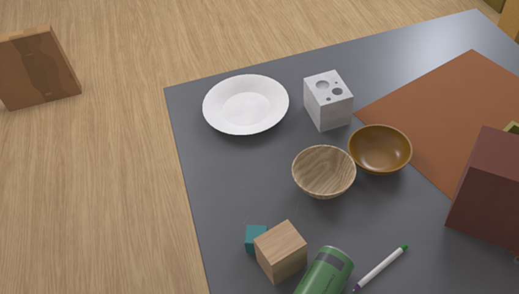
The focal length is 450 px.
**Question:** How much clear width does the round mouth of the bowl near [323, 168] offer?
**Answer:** 9.8 cm

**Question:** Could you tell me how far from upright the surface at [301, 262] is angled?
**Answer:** 0 deg

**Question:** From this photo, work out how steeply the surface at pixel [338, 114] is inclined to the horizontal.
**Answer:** 90 deg

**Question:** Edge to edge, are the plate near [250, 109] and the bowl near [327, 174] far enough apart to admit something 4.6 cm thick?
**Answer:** Yes

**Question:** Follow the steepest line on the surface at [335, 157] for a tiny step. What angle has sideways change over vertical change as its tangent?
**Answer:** 26 deg

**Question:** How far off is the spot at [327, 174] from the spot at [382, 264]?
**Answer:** 18.0 cm

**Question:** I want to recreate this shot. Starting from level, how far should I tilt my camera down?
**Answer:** 49 deg

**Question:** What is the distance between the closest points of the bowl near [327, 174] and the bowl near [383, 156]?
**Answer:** 0.7 cm

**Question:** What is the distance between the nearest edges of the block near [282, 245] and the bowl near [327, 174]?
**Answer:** 6.9 cm

